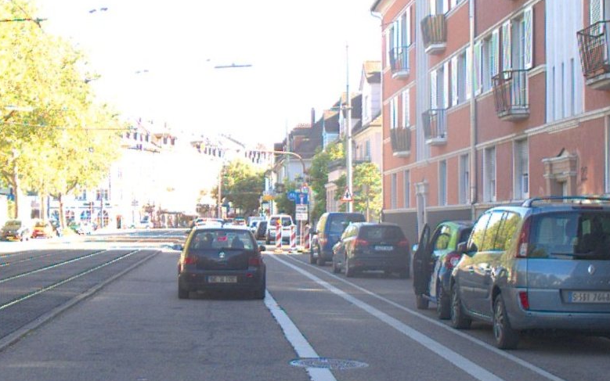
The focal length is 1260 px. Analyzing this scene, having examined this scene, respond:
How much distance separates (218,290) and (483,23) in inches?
693

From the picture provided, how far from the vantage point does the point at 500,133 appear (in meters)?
36.1

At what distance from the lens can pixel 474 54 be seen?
128 ft

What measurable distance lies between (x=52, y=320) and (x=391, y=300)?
331 inches

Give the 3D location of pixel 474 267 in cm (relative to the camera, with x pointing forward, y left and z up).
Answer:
(1732, -230, -101)

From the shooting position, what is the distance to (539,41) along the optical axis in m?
31.9

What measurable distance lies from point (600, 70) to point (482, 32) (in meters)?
13.2

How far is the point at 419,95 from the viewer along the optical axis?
164 ft

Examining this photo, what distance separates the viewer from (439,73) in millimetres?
45540

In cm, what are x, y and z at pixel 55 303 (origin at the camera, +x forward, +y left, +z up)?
(2100, 418, -182)

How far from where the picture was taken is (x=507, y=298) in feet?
51.4

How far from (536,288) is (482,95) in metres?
23.5

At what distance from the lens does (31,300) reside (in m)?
21.7

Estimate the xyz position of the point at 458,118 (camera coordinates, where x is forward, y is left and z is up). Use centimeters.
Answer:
(4215, -503, 225)

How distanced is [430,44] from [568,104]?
15.7m

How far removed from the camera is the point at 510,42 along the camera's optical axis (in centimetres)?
3448

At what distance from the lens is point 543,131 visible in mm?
31412
